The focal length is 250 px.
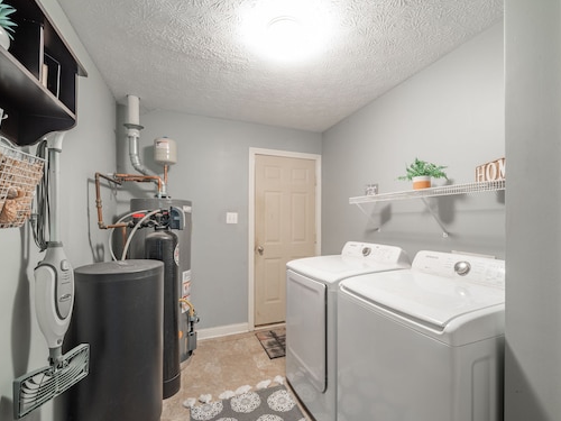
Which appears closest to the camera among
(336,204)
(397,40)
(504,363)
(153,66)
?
(504,363)

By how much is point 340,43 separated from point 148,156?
2.11m

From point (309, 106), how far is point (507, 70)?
1817mm

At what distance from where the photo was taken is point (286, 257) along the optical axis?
10.3 ft

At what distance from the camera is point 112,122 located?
7.83ft

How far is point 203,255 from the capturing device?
9.15 ft

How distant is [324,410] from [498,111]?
6.63 feet

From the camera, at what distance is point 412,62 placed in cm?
177

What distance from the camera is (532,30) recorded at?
78cm

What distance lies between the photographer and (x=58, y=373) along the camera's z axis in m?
1.04

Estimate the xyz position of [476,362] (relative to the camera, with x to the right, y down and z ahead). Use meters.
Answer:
(0.69, 0.53, 0.85)

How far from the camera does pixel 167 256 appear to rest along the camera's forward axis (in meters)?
1.90

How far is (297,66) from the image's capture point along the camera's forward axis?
1835 mm

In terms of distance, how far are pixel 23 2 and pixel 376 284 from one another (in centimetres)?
177

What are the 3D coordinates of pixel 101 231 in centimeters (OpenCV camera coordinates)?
(-145, 18, 206)

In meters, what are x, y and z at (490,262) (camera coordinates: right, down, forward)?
(1.08, 0.27, 1.24)

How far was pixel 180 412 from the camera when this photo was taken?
1695 mm

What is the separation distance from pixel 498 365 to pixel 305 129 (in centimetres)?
287

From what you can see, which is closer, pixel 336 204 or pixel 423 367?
pixel 423 367

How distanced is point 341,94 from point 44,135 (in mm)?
2097

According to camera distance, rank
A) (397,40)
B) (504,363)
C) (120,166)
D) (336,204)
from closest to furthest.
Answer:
1. (504,363)
2. (397,40)
3. (120,166)
4. (336,204)

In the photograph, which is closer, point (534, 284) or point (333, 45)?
point (534, 284)
